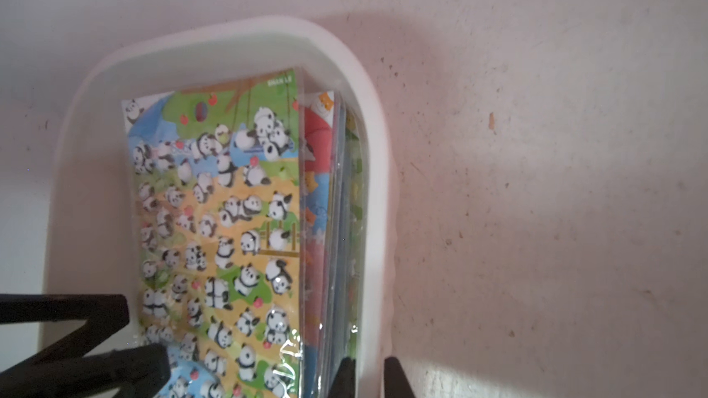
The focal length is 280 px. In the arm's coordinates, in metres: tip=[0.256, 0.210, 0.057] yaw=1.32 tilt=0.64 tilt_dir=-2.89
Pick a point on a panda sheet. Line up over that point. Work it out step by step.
Panda sheet: at (215, 137)
Where the gripper would land: (404, 331)
Offset right in the picture ~ -0.079 m
Offset up in the picture ~ 0.085 m
Picture right, in the arm's axes = (cos(yaw), sin(yaw)) = (cos(1.32), sin(1.32)) = (0.248, 0.969)
Picture up, in the arm's axes = (-sin(yaw), cos(yaw)) = (-0.969, 0.248)
Move = offset right * picture right + offset up * picture up = -0.079 * (0.248, 0.969) + 0.085 * (-0.969, 0.248) = (-0.102, -0.055) m
New position = tip + move = (0.256, 0.210) + (-0.102, -0.055) = (0.154, 0.155) m
Distance to move = sqrt((-0.102)**2 + (-0.055)**2) = 0.116 m
Lined up already (within 0.02 m)? 0.116 >= 0.02, so no
